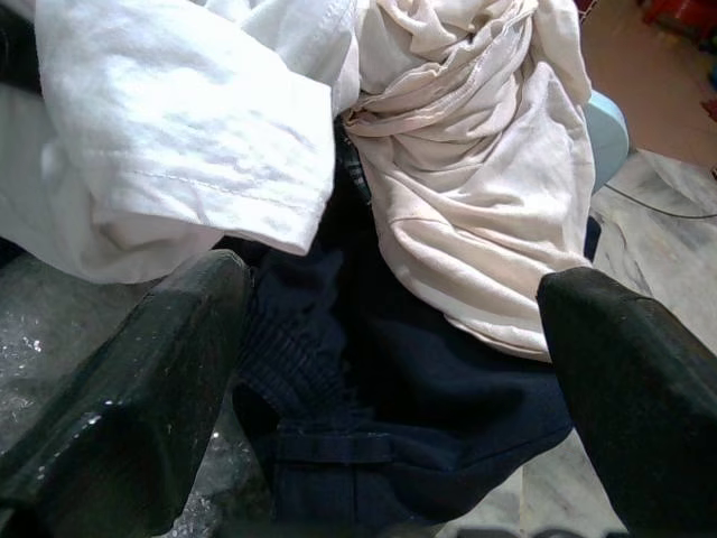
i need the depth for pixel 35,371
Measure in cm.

18.0 cm

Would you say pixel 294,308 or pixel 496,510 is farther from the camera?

pixel 496,510

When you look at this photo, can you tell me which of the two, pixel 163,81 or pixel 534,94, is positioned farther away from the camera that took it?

pixel 534,94

